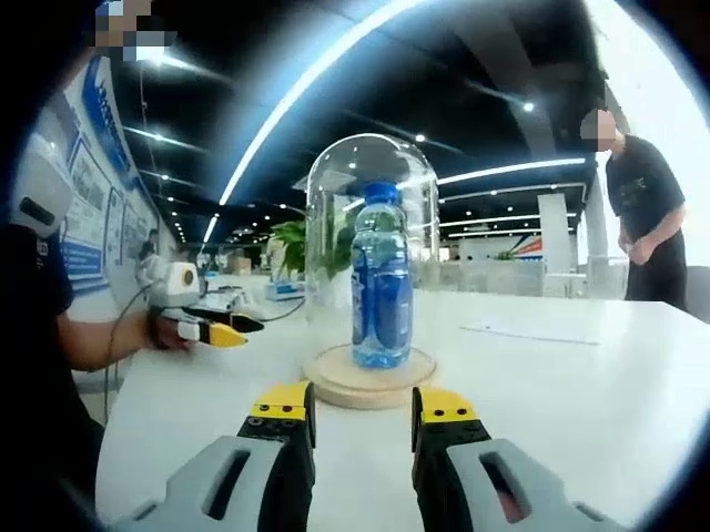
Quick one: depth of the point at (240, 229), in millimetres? 4755 mm, roughly.
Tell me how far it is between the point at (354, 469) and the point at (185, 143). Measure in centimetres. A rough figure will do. 417 cm
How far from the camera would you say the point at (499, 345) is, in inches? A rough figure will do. Approximately 13 in.
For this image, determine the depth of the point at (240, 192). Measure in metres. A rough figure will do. It's about 4.32 m away.
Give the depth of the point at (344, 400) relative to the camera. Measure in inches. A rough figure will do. 8 in, roughly.
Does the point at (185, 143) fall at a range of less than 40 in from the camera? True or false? false
